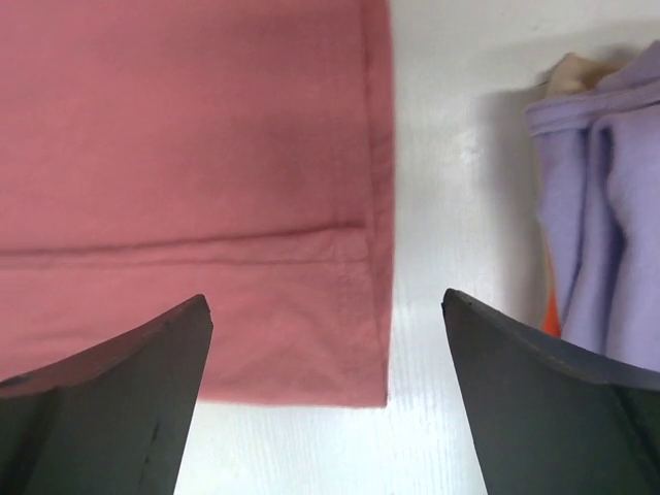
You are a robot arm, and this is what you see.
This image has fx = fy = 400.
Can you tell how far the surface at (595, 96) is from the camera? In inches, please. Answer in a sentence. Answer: In camera coordinates, the surface at (595, 96) has a depth of 5.9 in.
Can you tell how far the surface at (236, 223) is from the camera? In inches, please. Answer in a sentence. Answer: In camera coordinates, the surface at (236, 223) has a depth of 9.5 in.
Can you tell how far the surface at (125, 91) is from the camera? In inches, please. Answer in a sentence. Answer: In camera coordinates, the surface at (125, 91) has a depth of 8.9 in.
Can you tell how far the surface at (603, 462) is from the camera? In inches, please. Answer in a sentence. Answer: In camera coordinates, the surface at (603, 462) has a depth of 2.5 in.
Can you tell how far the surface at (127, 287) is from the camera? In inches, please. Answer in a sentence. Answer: In camera coordinates, the surface at (127, 287) has a depth of 10.5 in.
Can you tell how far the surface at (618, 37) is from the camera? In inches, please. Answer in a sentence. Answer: In camera coordinates, the surface at (618, 37) has a depth of 7.3 in.
